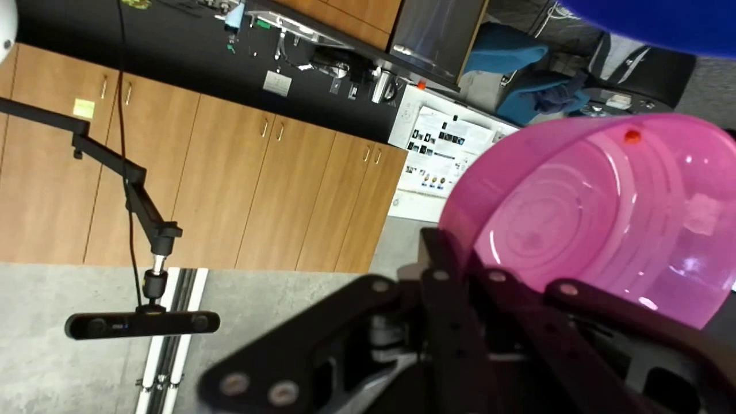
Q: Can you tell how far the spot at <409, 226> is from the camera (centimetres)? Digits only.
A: 358.0
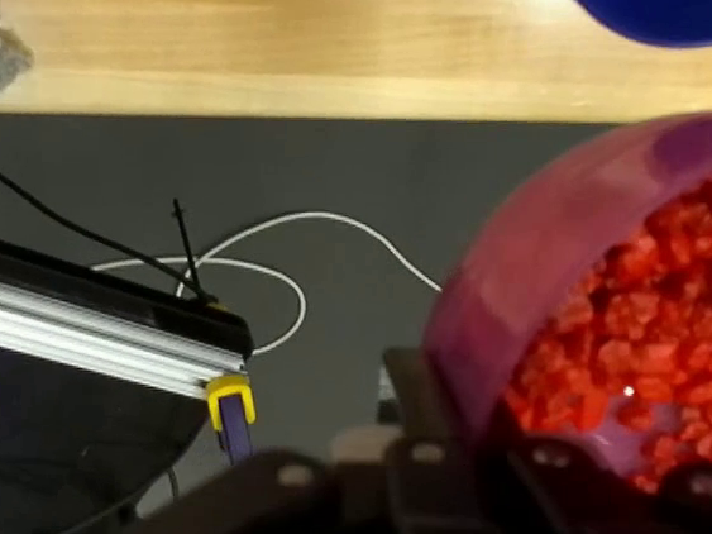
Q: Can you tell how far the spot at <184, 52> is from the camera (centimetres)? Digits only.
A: 33.6
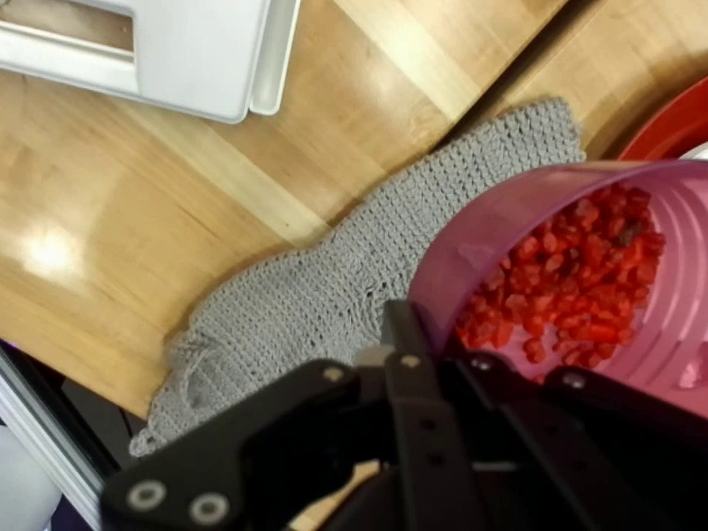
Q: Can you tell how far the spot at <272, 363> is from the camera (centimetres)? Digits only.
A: 39.6
